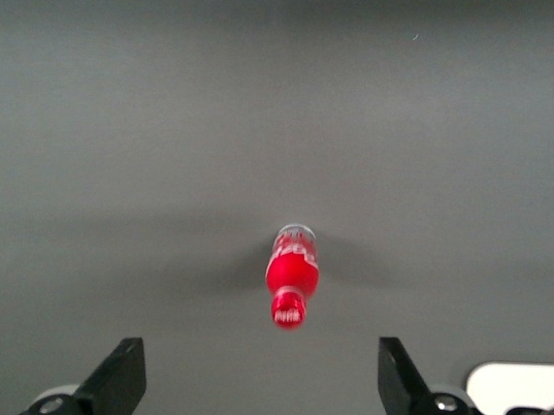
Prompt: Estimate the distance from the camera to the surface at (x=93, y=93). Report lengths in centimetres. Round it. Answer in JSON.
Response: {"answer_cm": 46}

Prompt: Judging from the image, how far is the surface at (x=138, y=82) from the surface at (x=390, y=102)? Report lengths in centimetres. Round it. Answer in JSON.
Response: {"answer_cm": 29}

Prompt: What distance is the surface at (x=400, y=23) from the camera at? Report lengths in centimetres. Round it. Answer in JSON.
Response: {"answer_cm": 43}

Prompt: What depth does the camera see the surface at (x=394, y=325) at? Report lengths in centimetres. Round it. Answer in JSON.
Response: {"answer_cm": 50}

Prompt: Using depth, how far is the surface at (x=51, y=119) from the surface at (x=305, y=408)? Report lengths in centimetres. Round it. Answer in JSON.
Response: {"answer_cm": 49}

